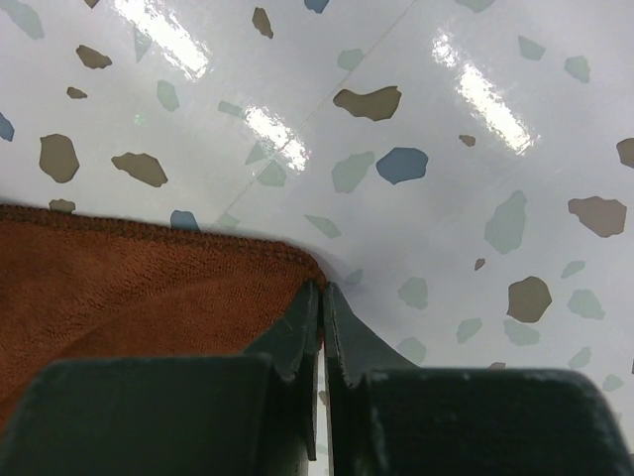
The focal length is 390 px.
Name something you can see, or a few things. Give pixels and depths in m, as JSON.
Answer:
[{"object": "towel", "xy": [129, 283], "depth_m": 0.154}]

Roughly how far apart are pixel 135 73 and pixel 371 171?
79mm

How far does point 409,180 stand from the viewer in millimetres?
126

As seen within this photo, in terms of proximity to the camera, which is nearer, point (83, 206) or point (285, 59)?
point (285, 59)

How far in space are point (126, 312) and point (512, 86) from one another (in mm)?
163

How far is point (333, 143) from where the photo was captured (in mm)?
122

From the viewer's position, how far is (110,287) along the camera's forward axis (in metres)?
0.155

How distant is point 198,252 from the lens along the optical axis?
0.146 m

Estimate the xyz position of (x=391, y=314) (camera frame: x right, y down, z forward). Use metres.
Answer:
(0.026, 0.028, 0.153)

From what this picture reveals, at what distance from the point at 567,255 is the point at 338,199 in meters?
0.081

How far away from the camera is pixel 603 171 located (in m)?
0.118

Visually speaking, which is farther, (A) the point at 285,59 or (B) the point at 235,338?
(B) the point at 235,338

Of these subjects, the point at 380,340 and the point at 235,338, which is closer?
the point at 380,340

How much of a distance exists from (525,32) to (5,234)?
18.9cm

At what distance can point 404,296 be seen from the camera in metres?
0.148

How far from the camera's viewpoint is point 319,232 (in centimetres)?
13.9

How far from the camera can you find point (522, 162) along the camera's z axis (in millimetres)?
119

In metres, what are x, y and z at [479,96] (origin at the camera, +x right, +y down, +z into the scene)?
(0.045, -0.042, 0.111)
